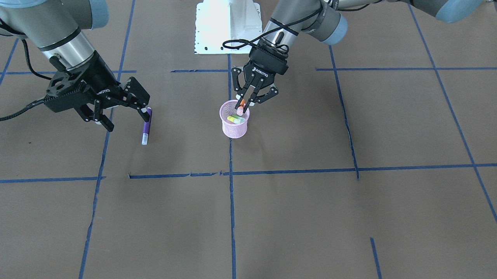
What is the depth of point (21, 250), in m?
0.722
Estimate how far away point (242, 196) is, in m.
0.808
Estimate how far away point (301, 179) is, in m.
0.838
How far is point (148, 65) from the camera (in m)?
0.989
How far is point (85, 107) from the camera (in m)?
0.570
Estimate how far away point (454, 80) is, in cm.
102.4
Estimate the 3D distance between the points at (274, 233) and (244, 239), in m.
0.087
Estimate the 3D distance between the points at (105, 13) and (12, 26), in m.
0.200
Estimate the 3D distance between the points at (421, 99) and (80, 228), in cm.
119.6
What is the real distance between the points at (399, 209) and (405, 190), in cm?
7.0
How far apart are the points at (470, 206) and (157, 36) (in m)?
1.223
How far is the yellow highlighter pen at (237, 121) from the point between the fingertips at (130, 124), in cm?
29.5
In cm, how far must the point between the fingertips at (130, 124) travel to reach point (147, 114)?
5.8
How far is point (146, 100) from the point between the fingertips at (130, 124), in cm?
9.3
